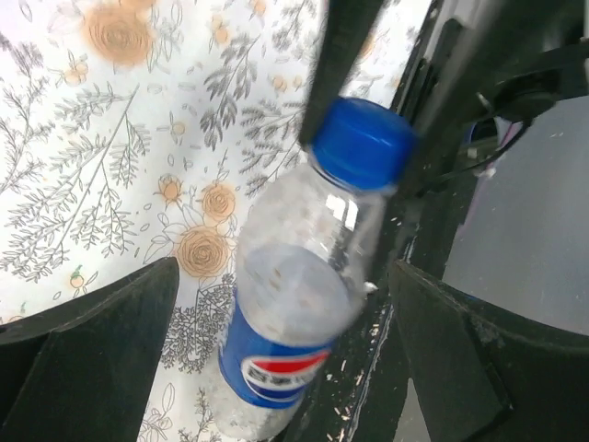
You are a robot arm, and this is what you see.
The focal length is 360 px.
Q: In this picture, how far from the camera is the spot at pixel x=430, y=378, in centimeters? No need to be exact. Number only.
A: 11
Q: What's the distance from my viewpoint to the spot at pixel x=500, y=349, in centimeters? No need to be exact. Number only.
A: 7
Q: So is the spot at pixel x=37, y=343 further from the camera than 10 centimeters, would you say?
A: no
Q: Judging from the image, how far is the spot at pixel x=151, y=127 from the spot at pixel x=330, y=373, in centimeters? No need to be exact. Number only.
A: 26
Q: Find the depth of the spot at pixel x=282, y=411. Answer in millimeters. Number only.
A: 201
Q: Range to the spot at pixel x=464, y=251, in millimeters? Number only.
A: 412
